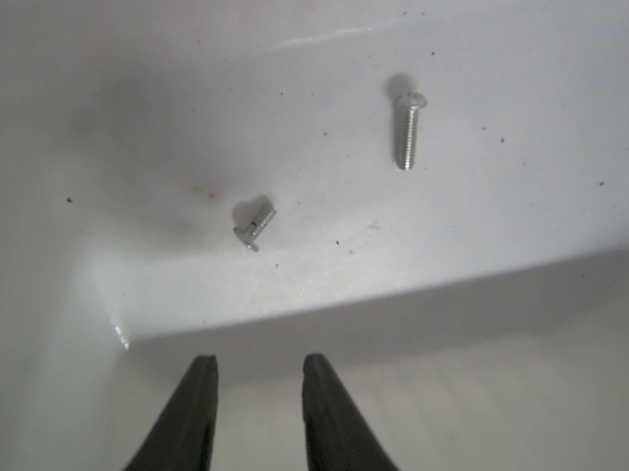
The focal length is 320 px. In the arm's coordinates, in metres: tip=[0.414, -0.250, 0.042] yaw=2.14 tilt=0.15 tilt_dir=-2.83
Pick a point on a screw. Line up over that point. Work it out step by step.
Screw: pixel (248, 233)
Where the gripper would land: (266, 312)
Offset right in the picture ≈ -0.006 m
Offset up in the picture ≈ 0.031 m
Picture right, in the arm's axes = (cos(yaw), sin(yaw)) = (cos(2.14), sin(2.14)) = (-0.539, 0.842)
Picture up, in the arm's axes = (-sin(yaw), cos(yaw)) = (-0.842, -0.539)
Move = offset right · picture right + offset up · picture up = -0.006 · (-0.539, 0.842) + 0.031 · (-0.842, -0.539) = (-0.023, -0.022) m
Goal = tip + move = (0.414, -0.250) + (-0.023, -0.022) = (0.391, -0.272) m
Distance to move = √((-0.023)² + (-0.022)²) = 0.032 m
Already lined up (within 0.02 m)? 0.032 ≥ 0.02, so no
